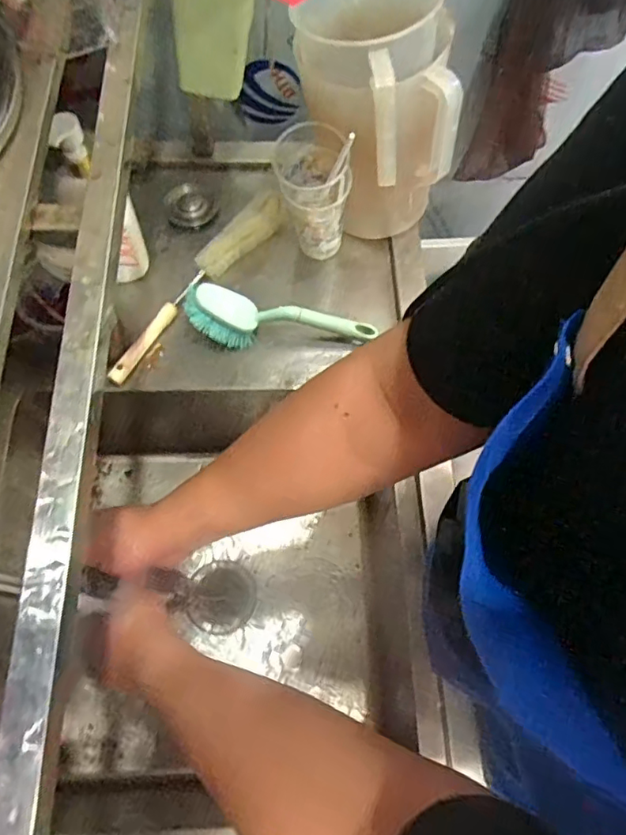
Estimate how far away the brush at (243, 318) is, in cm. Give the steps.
Edges: (187, 292), (370, 340)
Actual size parallel to the image plane ≈ 25.8 cm
Size in the image = √((370 - 187)² + (340 - 292)²) = 189 px
Focal length ≈ 550 px
Depth = focal length · actual size / size in the image = 550 · 25.8 / 189 = 75.1 cm
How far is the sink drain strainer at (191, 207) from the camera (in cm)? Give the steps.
Edges: (165, 205), (216, 205)
Actual size parallel to the image plane ≈ 8.1 cm
Size in the image = 216 - 165 = 51 px
Depth = focal length · actual size / size in the image = 550 · 8.1 / 51 = 87.4 cm
